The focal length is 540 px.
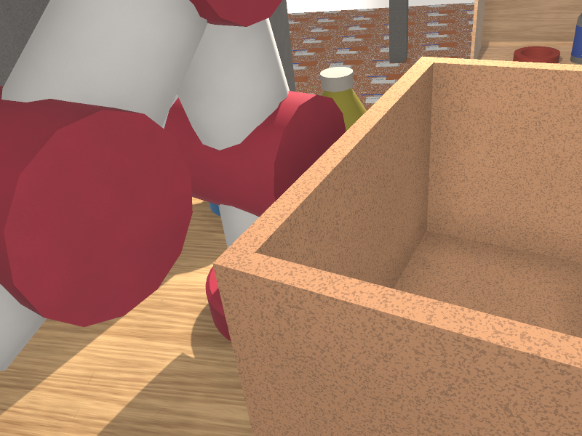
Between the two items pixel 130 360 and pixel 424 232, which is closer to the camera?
pixel 130 360

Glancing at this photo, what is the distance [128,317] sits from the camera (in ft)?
1.545

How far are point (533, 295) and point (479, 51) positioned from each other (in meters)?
1.195

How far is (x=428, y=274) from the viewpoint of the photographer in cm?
47.2

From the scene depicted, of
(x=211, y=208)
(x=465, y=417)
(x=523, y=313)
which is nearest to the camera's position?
(x=465, y=417)

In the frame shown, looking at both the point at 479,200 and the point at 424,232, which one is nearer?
the point at 479,200

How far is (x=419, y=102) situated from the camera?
1.388ft

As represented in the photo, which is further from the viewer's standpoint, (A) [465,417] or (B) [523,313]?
(B) [523,313]

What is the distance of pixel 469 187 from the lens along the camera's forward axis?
479 millimetres

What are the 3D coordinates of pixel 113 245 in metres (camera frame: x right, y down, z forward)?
(-0.074, 0.012, 0.222)

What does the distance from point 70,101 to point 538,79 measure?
1.103 ft

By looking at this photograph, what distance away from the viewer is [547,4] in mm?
1385

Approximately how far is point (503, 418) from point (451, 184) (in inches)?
12.20

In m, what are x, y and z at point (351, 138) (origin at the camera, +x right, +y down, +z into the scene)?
(0.038, -0.049, 0.333)

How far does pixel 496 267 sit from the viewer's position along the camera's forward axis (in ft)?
1.542

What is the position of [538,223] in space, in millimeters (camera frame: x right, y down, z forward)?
(214, 5, 465)

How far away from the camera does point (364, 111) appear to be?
501 millimetres

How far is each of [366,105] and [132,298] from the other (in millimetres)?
2668

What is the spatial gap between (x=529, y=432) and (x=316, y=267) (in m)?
0.142

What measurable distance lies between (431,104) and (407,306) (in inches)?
11.40

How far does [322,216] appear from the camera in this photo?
0.303 m

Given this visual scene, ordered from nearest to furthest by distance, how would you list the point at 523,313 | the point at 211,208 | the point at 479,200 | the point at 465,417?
the point at 465,417 → the point at 523,313 → the point at 479,200 → the point at 211,208

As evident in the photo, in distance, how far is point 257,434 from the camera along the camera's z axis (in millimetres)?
307
